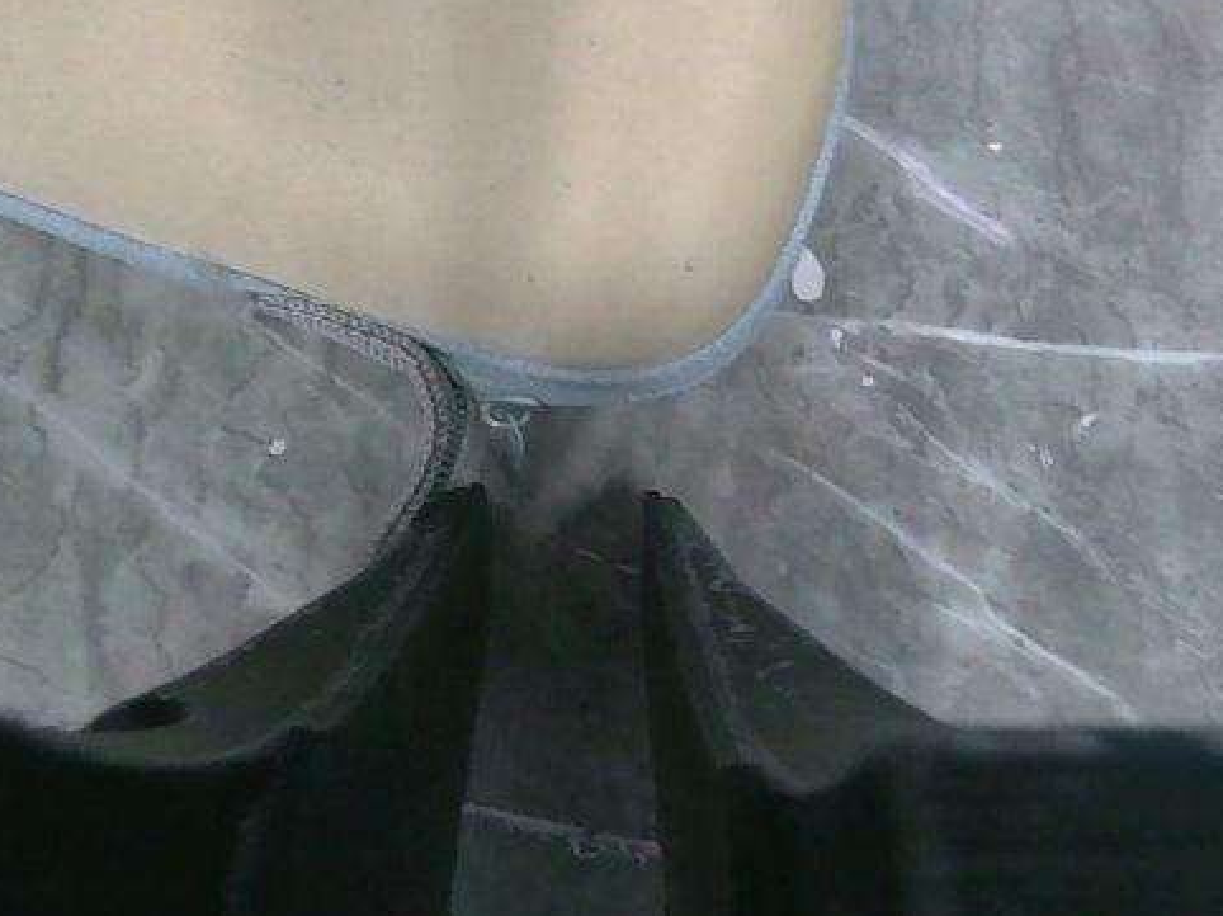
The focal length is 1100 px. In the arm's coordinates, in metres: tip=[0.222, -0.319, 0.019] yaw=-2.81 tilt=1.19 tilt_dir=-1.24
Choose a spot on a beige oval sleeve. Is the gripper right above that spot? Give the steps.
Beige oval sleeve: pixel (384, 34)
Where the gripper would land: (565, 527)
Gap right in the image ≈ -0.019 m
Gap up in the image ≈ 0.041 m
Image right, in the arm's axes = (cos(yaw), sin(yaw)) = (cos(-2.81), sin(-2.81)) = (-0.946, -0.326)
Image up, in the arm's axes = (-sin(yaw), cos(yaw)) = (0.326, -0.946)
Move = gap right × image right + gap up × image up = -0.019 × (-0.946, -0.326) + 0.041 × (0.326, -0.946) = (0.031, -0.033) m
Goal = tip + move = (0.222, -0.319) + (0.031, -0.033) = (0.253, -0.352) m
Distance to move = √(0.031² + (-0.033)²) = 0.045 m
Lined up (within 0.02 m)? 0.045 ≥ 0.02, so no
